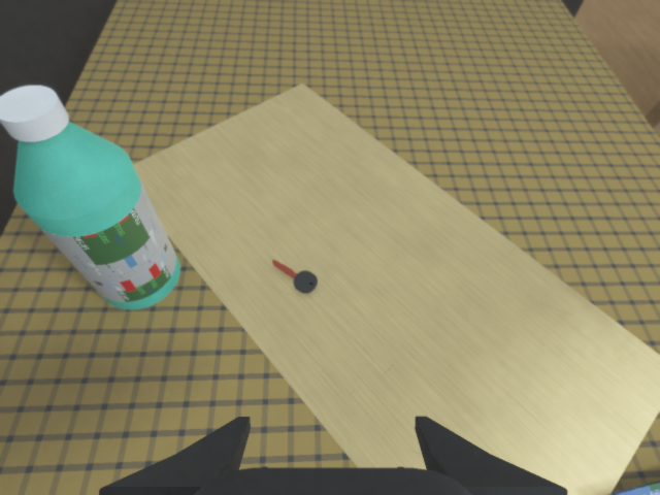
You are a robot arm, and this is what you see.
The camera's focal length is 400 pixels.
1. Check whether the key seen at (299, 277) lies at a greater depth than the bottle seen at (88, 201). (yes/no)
Yes
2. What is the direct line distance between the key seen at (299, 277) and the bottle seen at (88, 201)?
179 mm
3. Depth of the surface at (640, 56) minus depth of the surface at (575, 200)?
1582 mm
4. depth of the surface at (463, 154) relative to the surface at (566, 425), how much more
162 mm
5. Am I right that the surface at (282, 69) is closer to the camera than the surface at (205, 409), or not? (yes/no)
No
